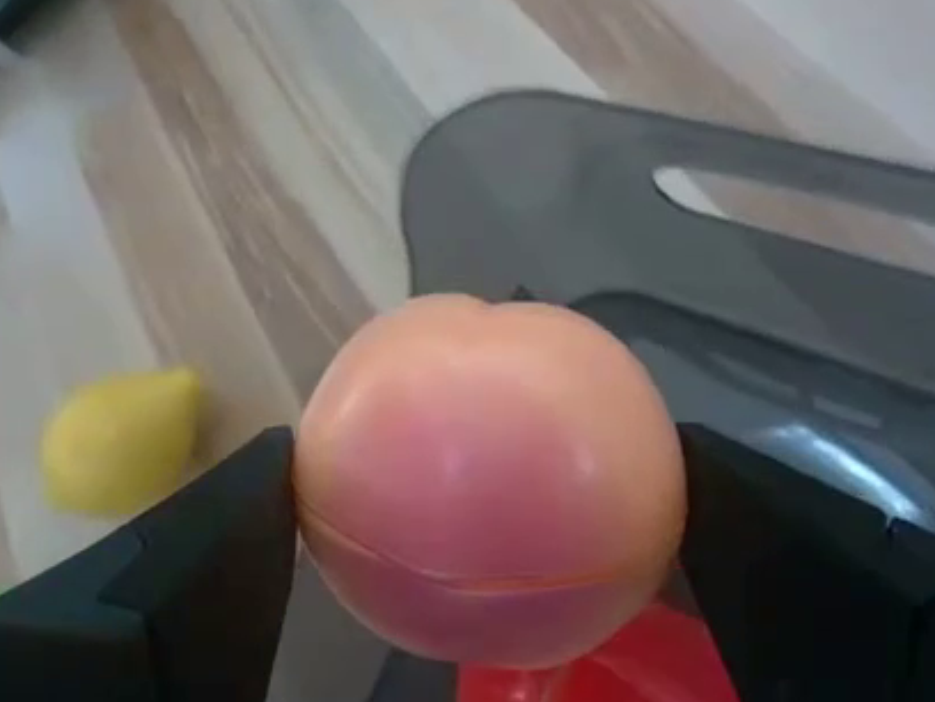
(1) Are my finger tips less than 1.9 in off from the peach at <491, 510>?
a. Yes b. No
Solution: a
